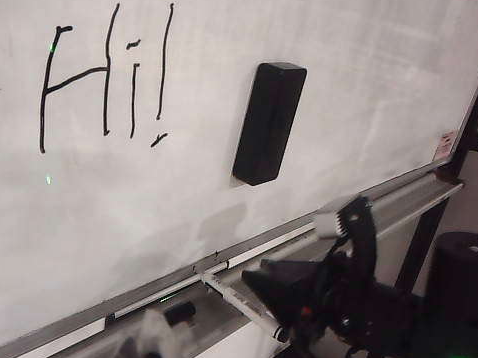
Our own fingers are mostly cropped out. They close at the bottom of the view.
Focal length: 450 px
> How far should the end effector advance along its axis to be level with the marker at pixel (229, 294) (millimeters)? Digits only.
299
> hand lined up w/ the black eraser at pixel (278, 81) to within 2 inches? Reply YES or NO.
NO.
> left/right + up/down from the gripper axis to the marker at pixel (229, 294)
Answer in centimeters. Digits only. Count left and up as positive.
(-5.8, -27.5)
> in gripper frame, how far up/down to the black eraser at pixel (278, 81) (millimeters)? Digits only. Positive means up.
-56
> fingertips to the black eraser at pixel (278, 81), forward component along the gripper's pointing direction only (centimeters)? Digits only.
35.4
